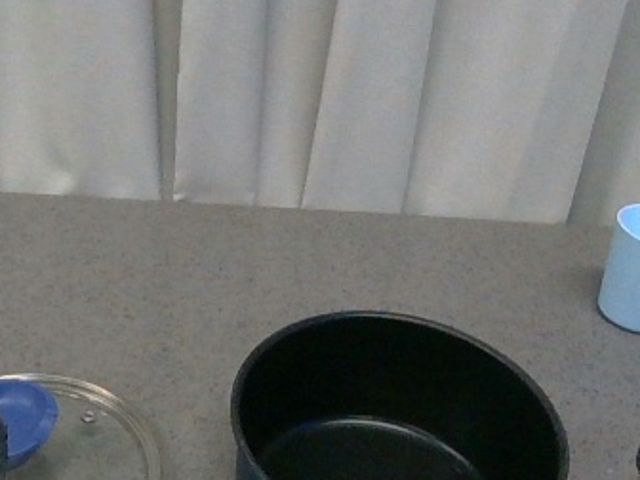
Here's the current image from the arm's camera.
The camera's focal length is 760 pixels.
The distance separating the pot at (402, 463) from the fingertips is 0.38 metres.
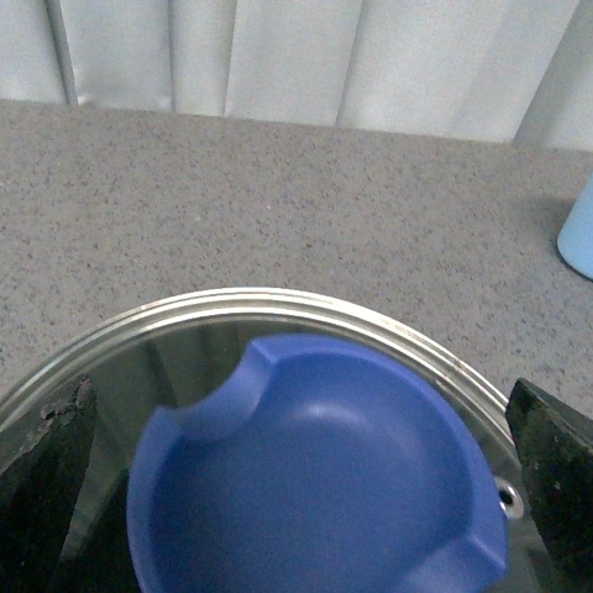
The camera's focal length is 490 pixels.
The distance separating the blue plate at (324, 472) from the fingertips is 0.02 metres.
